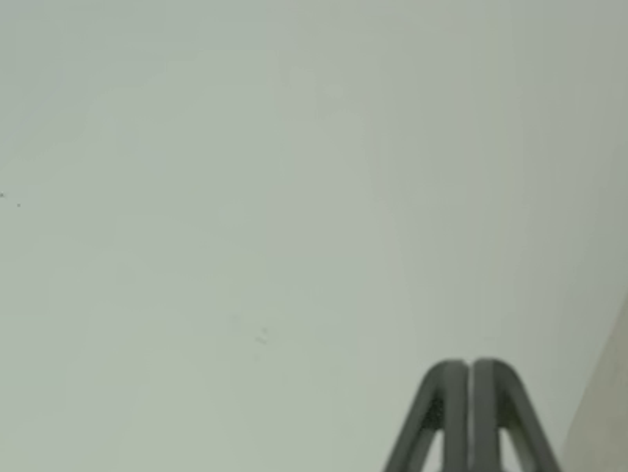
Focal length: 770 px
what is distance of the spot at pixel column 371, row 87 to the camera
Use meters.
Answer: 0.591
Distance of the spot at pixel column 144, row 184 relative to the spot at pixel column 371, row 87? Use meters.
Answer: 0.186
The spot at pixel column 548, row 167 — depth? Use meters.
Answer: 0.608
